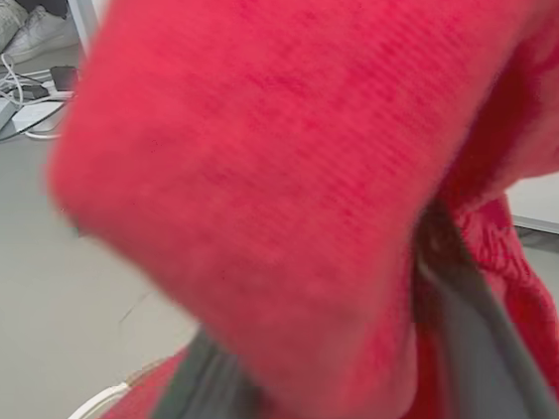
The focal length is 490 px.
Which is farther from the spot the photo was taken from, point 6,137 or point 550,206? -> point 6,137
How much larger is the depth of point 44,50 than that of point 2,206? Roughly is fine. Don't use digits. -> sixty-one centimetres
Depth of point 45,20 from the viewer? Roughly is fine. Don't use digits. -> one hundred sixty-four centimetres
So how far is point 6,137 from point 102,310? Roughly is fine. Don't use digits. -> sixty-six centimetres
